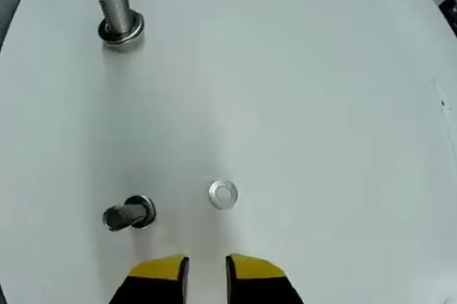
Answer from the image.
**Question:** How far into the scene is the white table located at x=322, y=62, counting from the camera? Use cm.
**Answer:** The depth is 17.2 cm.

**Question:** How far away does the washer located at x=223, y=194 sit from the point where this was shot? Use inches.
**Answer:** I'd say 5.7 in.

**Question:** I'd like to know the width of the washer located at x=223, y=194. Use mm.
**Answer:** Looks like 19 mm.

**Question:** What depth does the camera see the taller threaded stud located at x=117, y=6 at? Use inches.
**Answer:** Approximately 4.7 in.

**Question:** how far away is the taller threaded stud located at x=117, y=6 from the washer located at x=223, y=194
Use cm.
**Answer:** Straight line: 14.4 cm.

